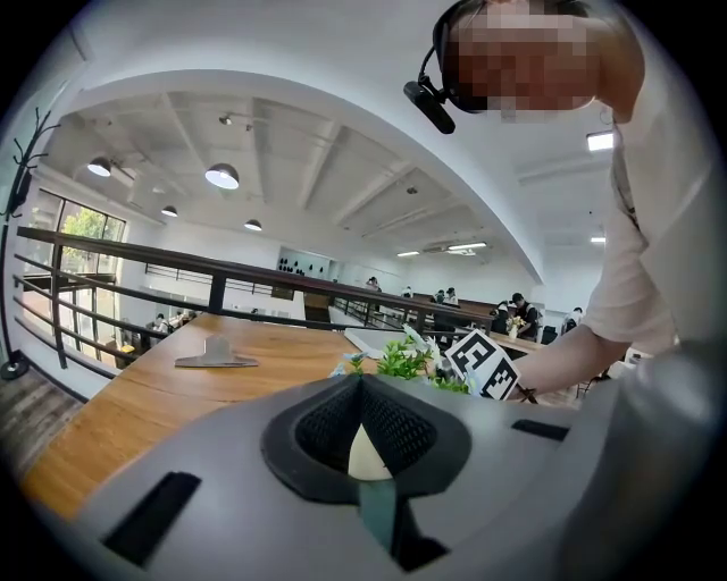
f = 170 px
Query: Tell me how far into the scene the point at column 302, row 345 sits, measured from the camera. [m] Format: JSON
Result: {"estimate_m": 0.53}
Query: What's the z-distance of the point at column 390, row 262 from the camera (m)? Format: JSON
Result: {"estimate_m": 6.04}
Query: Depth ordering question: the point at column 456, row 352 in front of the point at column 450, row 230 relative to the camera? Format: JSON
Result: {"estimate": true}
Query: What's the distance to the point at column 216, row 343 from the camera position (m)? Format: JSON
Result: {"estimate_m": 0.31}
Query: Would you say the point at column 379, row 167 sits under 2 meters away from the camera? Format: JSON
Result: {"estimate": false}
